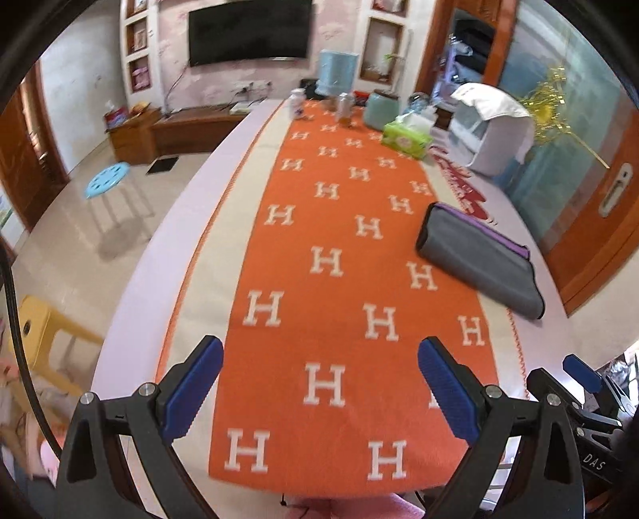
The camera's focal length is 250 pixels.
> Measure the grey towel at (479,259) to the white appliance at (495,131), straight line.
Approximately 471 mm.
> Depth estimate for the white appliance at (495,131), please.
Around 497 mm.
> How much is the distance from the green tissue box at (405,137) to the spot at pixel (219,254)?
I get 572 mm.
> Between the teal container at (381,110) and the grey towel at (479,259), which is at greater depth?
The teal container is the farther one.
